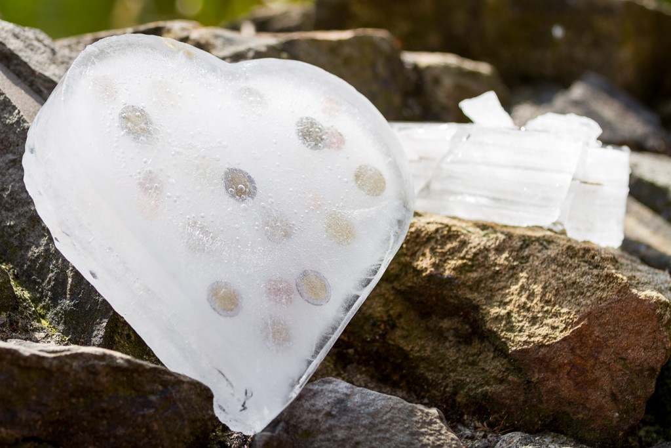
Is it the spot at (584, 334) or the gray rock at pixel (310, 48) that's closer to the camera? The spot at (584, 334)
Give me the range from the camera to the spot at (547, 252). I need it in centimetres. 69.4 cm
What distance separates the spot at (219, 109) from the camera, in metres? 0.627 m
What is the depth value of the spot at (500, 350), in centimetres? 67.0 cm
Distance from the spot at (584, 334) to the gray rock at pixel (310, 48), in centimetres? 37.1 cm
